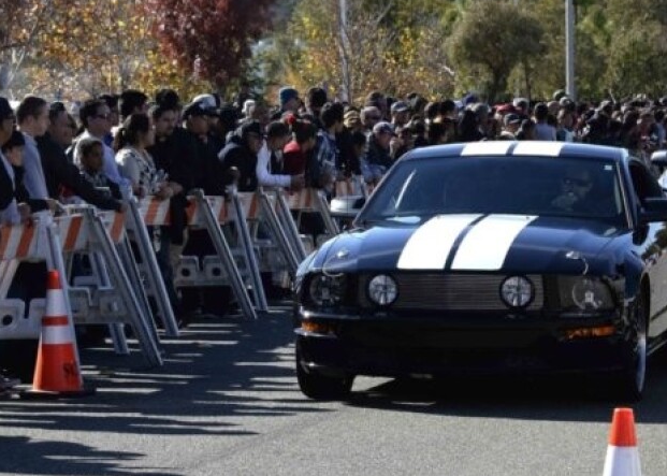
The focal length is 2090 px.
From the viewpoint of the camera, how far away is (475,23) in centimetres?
5697

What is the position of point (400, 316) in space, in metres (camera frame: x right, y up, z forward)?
(0.38, -0.44, 11.83)

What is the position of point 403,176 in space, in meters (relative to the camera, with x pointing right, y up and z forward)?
(0.46, 0.40, 13.69)

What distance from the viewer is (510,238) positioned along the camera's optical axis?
1211 centimetres

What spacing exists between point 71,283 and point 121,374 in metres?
1.33

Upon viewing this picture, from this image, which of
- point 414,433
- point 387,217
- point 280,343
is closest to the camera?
point 414,433

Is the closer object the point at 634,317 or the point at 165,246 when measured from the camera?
the point at 634,317

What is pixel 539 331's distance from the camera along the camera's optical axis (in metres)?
11.7

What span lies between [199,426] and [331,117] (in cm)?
1112

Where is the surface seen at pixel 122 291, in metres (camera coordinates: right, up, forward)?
(-1.46, -0.37, 14.44)

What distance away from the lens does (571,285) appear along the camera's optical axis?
1176cm

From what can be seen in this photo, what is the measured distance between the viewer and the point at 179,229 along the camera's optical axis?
57.1ft

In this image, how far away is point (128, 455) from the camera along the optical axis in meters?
10.6

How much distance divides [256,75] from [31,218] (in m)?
38.1

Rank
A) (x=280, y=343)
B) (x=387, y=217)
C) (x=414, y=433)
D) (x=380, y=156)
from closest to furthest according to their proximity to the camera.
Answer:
(x=414, y=433) → (x=387, y=217) → (x=280, y=343) → (x=380, y=156)

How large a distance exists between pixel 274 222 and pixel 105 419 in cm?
786

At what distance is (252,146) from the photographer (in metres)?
19.3

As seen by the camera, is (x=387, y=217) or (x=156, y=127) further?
(x=156, y=127)

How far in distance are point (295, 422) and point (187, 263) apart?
674 centimetres

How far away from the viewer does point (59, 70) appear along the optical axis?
43133 mm

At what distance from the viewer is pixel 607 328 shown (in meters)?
11.8

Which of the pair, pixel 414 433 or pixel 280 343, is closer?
pixel 414 433

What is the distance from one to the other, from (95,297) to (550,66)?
47988 mm
